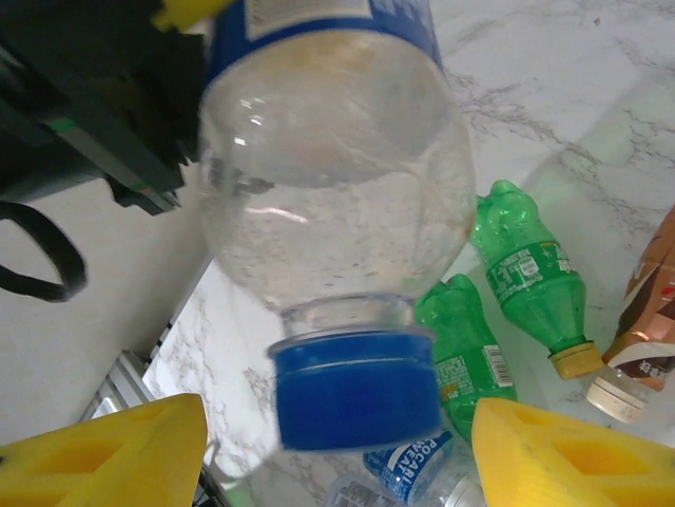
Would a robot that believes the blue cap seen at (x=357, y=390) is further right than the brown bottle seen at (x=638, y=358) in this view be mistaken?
Yes.

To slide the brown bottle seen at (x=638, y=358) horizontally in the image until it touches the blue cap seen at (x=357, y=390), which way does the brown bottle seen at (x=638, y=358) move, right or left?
Left.

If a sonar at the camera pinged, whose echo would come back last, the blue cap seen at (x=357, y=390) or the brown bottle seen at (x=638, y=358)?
The brown bottle.

